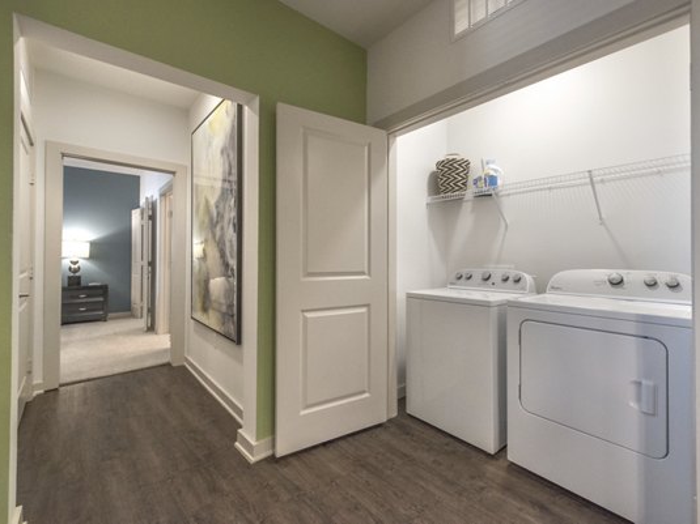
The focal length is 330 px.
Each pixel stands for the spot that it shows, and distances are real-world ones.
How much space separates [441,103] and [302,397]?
177 cm

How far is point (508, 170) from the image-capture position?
7.96 ft

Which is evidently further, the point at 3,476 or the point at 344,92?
the point at 344,92

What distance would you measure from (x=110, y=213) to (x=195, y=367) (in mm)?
4289

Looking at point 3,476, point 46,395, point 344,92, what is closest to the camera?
point 3,476

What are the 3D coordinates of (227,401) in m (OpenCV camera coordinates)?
(-0.89, 1.01, 2.43)

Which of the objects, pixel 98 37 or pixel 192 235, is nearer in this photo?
pixel 98 37

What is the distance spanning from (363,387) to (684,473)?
1.43 meters

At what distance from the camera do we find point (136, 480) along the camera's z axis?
5.33ft

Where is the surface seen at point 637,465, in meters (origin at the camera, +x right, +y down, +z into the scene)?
(1.14, 0.81, 1.29)

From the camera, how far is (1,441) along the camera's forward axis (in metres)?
1.16

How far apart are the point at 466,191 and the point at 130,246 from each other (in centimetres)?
596

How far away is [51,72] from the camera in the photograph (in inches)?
109

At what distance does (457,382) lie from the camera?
6.35 ft

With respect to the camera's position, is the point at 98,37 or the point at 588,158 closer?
the point at 98,37

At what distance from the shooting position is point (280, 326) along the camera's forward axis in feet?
5.78

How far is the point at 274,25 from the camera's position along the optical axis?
1.83m

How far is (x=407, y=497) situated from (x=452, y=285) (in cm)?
143

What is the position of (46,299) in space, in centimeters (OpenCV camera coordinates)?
(-240, 30, 269)

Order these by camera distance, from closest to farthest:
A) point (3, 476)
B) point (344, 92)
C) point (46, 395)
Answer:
1. point (3, 476)
2. point (344, 92)
3. point (46, 395)

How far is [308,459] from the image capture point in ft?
5.83

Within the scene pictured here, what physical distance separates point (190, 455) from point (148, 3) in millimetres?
2196

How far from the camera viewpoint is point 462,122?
8.84 ft
